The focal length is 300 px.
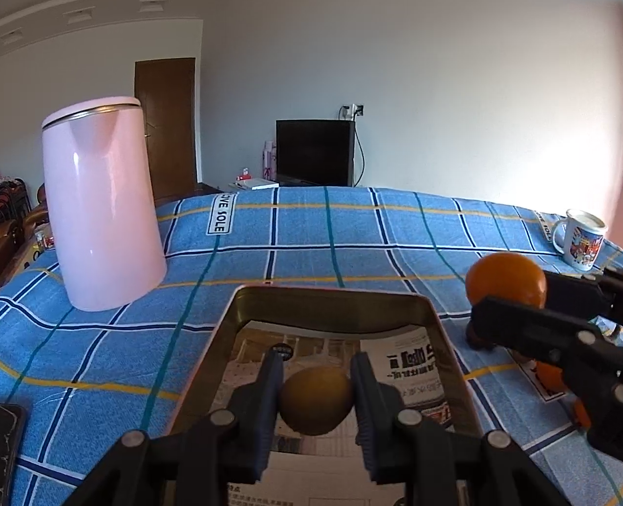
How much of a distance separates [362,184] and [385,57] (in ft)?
2.678

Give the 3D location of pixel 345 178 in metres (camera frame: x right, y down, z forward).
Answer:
(0.195, -0.434, 1.690)

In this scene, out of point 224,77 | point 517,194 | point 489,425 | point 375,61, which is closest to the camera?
point 489,425

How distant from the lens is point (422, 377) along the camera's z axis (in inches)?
7.36

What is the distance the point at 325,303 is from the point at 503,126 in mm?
1321

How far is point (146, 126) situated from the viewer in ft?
11.205

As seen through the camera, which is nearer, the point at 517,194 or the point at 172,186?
the point at 517,194

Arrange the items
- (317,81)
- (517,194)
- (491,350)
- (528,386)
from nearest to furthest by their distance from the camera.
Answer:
1. (528,386)
2. (491,350)
3. (517,194)
4. (317,81)

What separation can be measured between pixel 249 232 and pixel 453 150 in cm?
126.5

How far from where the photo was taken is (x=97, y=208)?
0.768 ft

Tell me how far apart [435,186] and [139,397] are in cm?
153.1

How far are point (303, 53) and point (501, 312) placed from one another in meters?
2.387

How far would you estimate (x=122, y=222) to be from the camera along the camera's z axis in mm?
259

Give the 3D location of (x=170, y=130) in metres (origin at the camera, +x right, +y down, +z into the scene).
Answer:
(-1.990, -1.788, 3.670)

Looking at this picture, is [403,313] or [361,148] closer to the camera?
[403,313]

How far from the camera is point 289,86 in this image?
2143mm

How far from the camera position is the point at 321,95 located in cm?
189.2

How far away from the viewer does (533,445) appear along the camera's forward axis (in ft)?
0.412

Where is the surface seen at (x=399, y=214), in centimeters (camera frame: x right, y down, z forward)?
(13.6, -6.2, 45.0)

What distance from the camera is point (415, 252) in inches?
15.74

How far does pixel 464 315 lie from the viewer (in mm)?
268

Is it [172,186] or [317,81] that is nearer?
[317,81]

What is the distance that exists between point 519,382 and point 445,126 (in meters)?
1.403
